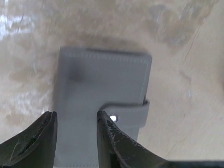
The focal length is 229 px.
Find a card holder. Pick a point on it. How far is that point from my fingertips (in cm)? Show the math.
Where the fingertips would meet: at (76, 116), depth: about 14.8 cm
Card holder: at (101, 88), depth: about 18.8 cm
Forward = object depth - fingertip depth = 18.8 - 14.8 = 4.0 cm
Right of the fingertips: about 1.8 cm
Down from the fingertips: about -1.6 cm
Straight-line distance = sqrt(forward^2 + right^2 + down^2) = sqrt(4.0^2 + 1.8^2 + (-1.6)^2) = 4.7 cm
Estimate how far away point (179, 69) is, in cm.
21.1
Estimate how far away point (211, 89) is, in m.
0.226
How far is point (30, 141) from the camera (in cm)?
9.1
